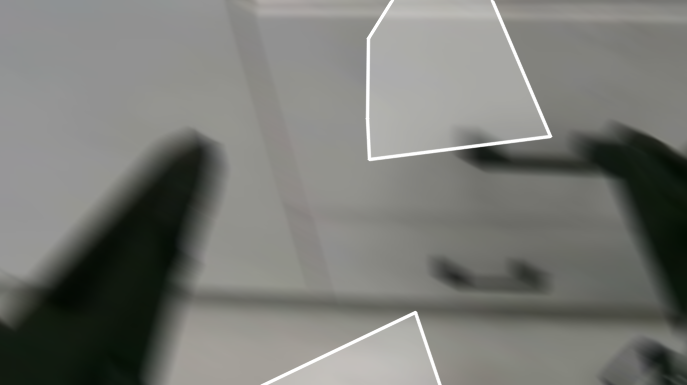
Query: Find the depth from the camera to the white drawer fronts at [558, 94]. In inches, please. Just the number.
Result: 13.1
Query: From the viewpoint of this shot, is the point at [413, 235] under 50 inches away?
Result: yes
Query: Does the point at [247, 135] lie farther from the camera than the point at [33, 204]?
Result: no
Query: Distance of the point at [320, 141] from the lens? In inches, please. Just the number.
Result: 15.6
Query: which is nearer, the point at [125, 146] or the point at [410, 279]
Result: point at [125, 146]
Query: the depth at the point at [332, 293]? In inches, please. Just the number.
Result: 24.7
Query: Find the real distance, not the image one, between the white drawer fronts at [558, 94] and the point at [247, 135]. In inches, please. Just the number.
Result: 8.8
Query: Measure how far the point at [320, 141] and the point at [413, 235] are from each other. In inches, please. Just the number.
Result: 6.0
